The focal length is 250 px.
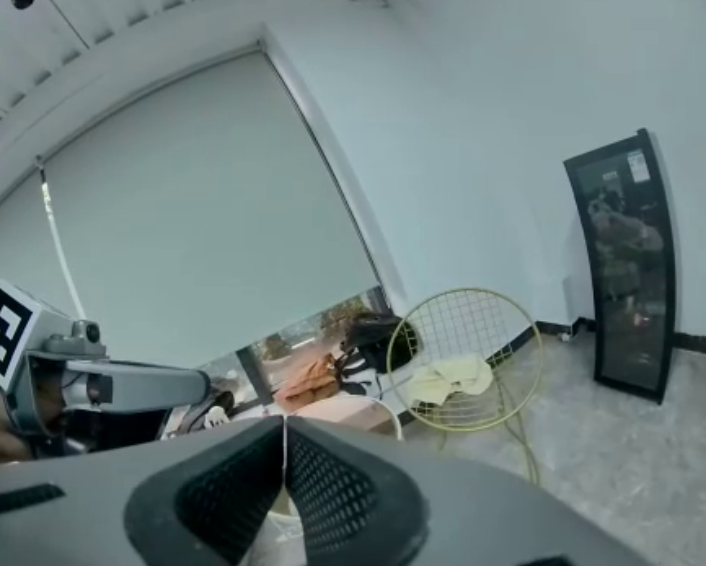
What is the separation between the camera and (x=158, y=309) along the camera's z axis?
42.49 inches

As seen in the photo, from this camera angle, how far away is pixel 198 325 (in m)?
1.15

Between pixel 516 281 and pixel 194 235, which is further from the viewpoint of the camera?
pixel 516 281

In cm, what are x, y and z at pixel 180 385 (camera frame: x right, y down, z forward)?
(-11.9, 7.4, 13.7)

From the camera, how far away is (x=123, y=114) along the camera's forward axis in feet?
3.23

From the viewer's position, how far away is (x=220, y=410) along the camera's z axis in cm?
108.2

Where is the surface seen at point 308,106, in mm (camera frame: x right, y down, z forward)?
(-207, -1033, 1277)

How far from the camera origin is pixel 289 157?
1.33 meters

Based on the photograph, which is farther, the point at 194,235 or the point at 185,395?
the point at 194,235

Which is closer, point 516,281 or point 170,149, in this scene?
point 170,149

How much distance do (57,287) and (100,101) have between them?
125.5cm

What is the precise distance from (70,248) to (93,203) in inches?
12.83

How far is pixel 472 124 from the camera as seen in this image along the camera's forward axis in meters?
1.50

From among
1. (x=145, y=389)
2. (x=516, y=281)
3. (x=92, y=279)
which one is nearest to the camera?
(x=145, y=389)

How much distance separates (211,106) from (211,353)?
1504 millimetres

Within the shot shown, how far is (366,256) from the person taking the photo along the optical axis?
1461 millimetres

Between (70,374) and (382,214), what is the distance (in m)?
1.29

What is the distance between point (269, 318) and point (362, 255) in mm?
643

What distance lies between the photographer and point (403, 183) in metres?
1.31

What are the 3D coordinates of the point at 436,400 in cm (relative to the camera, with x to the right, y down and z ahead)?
(30.3, 40.0, 82.5)

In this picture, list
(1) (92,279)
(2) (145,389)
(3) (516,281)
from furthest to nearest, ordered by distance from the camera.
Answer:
(3) (516,281)
(1) (92,279)
(2) (145,389)

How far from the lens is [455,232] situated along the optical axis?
141.4cm

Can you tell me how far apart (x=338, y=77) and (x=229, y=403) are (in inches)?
79.19
